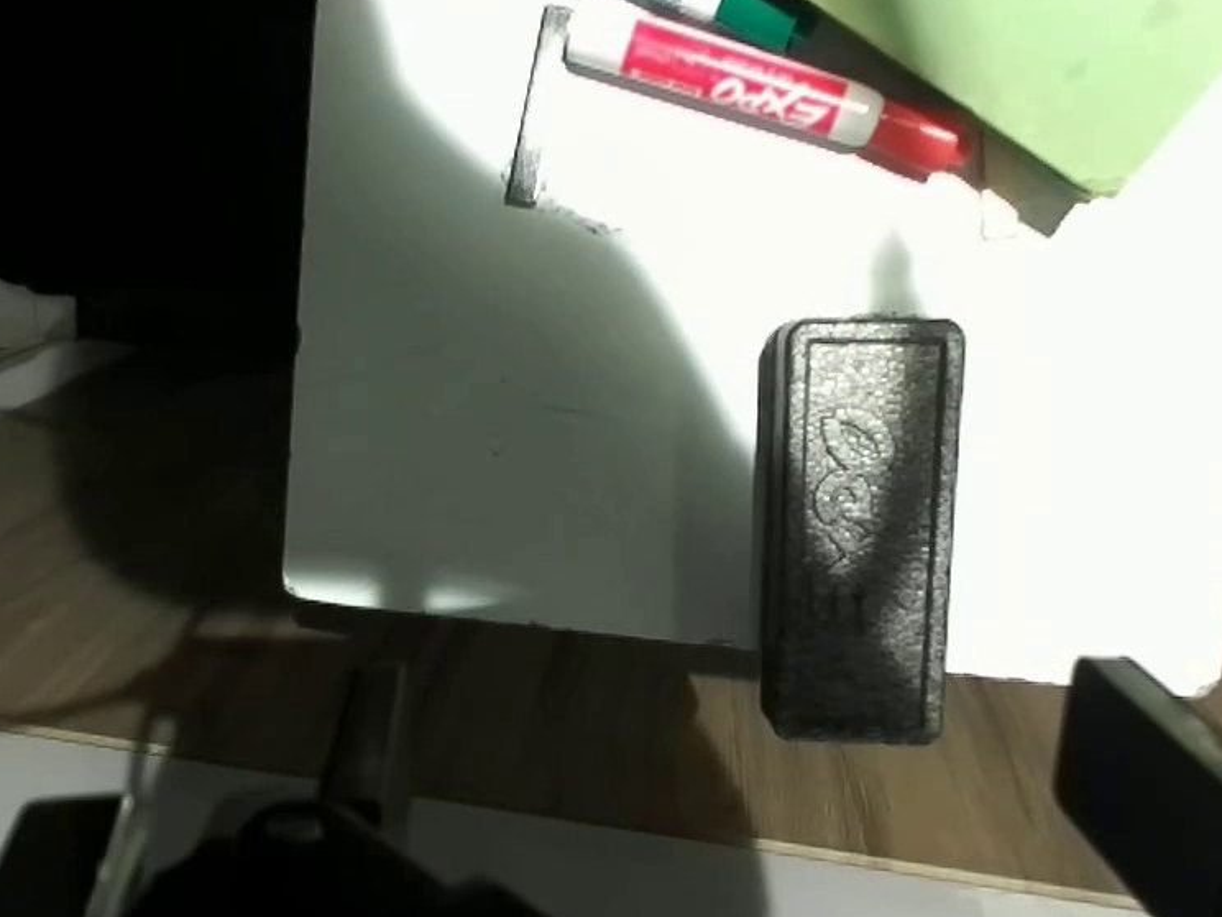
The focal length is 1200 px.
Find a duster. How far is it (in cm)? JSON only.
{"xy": [864, 531], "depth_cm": 36.1}
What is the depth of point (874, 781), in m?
0.674
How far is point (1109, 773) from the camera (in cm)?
15.0
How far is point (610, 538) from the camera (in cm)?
39.3
